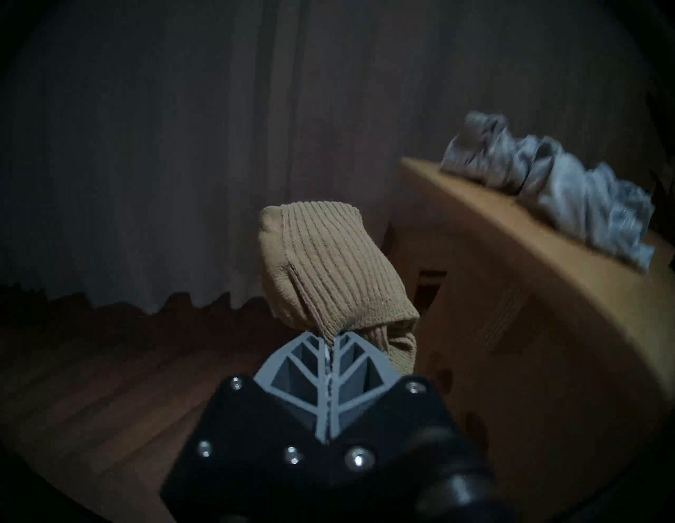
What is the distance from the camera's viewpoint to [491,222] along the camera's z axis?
0.519 feet

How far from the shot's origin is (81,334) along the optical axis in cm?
78.3

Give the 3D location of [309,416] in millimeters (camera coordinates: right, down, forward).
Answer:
(-6, 44, 69)

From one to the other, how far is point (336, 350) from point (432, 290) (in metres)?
0.845

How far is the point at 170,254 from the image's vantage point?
2.986 ft

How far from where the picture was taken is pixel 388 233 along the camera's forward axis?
1.011 metres

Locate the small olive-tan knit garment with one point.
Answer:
(325, 266)

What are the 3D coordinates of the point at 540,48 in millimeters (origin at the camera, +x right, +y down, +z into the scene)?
(731, -741, 659)

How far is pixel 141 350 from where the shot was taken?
803 mm

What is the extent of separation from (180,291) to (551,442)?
120.6cm

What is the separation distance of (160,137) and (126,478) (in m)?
0.935

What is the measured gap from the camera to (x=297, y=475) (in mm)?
48

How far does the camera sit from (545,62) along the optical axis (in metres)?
0.685

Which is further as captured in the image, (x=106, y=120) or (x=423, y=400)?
(x=106, y=120)

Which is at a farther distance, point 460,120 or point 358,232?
point 460,120

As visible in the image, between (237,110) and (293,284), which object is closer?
(293,284)

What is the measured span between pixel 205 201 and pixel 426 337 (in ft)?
2.555

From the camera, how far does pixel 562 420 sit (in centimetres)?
15.2
